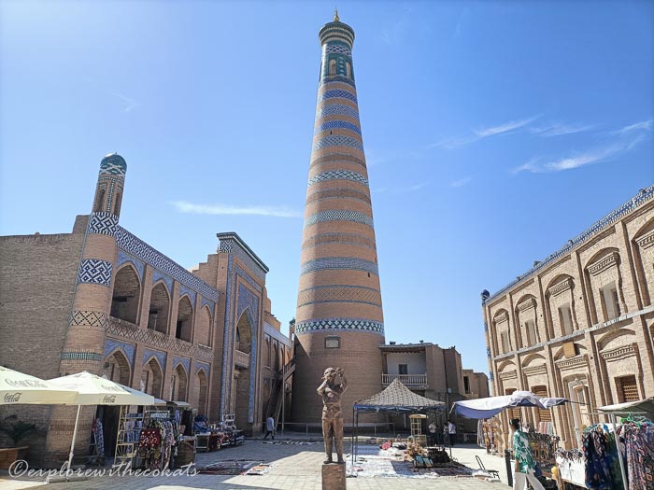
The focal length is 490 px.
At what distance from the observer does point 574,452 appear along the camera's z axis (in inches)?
284

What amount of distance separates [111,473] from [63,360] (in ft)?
9.77

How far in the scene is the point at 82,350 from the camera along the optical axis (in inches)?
438

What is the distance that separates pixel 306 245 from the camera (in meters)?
24.6

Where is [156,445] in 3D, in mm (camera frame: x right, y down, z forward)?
(-3504, 4128, 9969)

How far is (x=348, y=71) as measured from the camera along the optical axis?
27.5 meters

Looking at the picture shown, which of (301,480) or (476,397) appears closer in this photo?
(301,480)

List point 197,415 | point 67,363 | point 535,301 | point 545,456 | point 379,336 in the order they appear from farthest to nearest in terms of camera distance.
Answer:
point 379,336 > point 197,415 > point 535,301 > point 67,363 > point 545,456

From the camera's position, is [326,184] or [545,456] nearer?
[545,456]

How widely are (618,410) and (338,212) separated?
18507 millimetres

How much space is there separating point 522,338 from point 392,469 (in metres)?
6.70

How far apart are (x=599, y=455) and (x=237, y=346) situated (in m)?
16.9

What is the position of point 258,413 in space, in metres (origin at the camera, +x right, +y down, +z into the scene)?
(-3.02, 7.39, 21.33)

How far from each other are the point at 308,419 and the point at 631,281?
16222mm

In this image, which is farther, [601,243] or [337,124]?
[337,124]

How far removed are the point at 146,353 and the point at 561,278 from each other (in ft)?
37.7

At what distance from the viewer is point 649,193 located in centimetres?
894

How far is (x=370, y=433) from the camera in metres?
21.7

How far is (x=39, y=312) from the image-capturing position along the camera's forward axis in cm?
1155

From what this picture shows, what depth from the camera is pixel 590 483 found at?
6.49m

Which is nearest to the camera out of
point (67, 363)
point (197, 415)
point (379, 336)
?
point (67, 363)

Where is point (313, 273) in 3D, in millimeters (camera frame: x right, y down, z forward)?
(-664, 1374, 23781)

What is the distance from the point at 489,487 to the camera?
28.1ft
